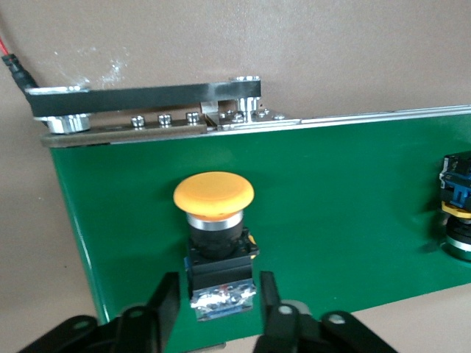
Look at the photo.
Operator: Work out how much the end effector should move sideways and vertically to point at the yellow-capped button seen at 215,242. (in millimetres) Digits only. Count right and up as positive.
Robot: -1, 32
